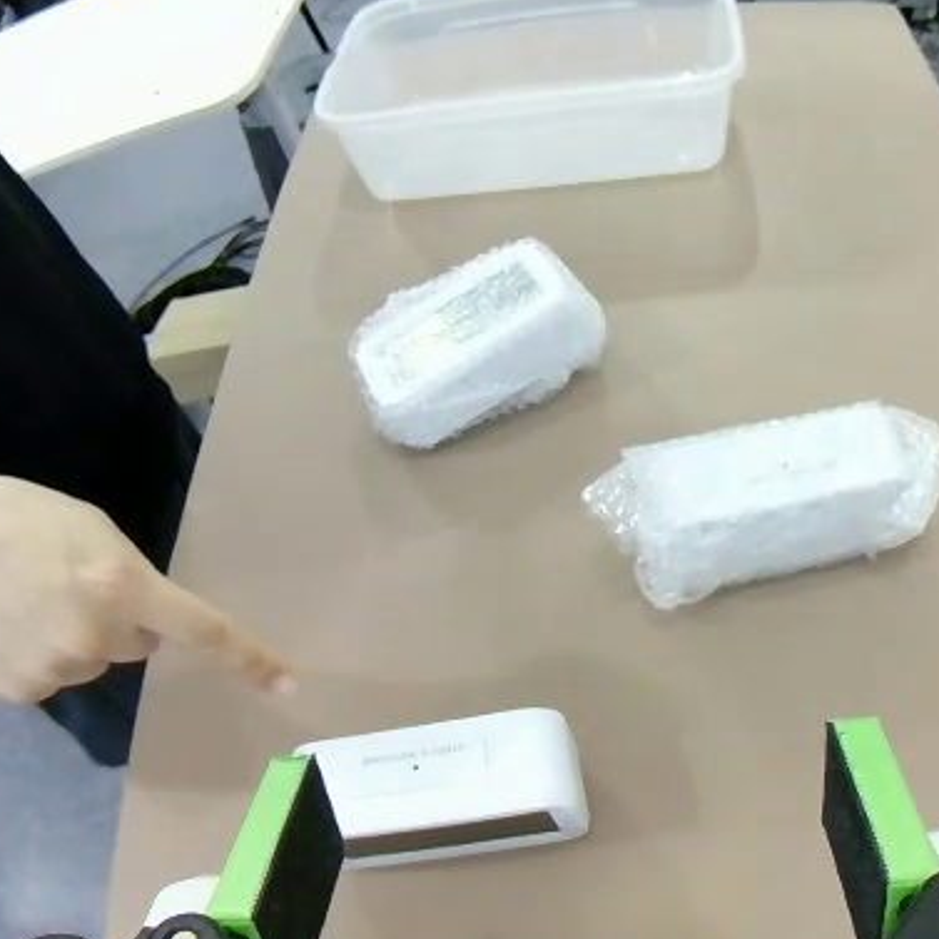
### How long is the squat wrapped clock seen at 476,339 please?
roughly 15.2 centimetres

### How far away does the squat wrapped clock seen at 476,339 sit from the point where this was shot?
roughly 53.3 centimetres

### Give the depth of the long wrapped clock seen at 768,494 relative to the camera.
roughly 43.2 centimetres

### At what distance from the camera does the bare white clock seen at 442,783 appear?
roughly 38.6 centimetres

